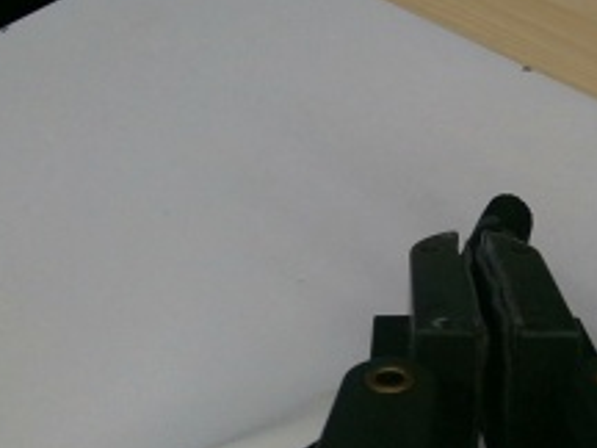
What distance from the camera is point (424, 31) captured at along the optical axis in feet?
0.837

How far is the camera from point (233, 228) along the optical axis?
0.676 feet

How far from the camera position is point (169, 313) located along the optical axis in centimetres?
18.9

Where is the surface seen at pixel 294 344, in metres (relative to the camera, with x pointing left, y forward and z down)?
(0.001, 0.174, 0.035)

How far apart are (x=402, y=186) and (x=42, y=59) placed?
0.175 meters

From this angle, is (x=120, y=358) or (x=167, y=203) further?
(x=167, y=203)

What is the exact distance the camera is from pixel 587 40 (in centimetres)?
26.8

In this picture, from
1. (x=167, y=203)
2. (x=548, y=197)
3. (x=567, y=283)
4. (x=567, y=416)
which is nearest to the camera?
(x=567, y=416)

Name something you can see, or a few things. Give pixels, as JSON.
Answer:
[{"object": "black waistband", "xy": [501, 208]}]

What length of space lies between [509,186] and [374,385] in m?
0.144

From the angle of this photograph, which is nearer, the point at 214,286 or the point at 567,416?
the point at 567,416

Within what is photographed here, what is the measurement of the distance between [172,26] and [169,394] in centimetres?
17.7

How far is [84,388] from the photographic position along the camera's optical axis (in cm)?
17.9

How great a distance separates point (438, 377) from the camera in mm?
77

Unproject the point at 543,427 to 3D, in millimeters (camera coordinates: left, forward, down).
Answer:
(-31, 72, 26)

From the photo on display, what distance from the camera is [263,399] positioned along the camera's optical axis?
16.5 cm

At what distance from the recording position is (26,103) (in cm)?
26.7

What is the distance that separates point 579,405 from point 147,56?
0.249m
